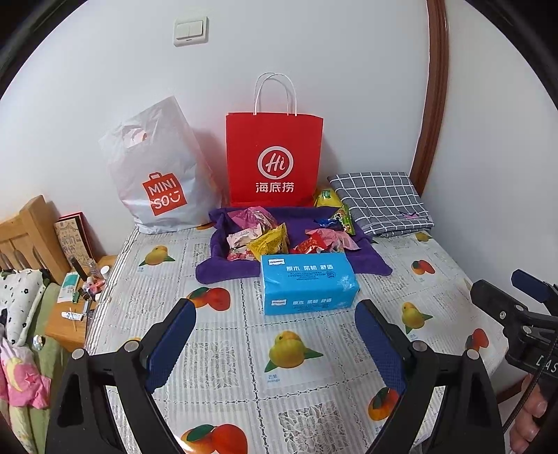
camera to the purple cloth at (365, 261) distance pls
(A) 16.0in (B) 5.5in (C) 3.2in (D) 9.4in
A
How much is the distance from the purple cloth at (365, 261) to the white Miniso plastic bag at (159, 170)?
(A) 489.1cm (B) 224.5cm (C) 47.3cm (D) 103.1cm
C
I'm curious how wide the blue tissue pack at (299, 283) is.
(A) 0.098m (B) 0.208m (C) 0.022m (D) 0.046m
A
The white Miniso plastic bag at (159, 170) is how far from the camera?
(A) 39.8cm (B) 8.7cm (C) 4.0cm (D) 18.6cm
A
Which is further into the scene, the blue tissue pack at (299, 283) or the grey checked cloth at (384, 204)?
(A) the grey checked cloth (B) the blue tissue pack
A
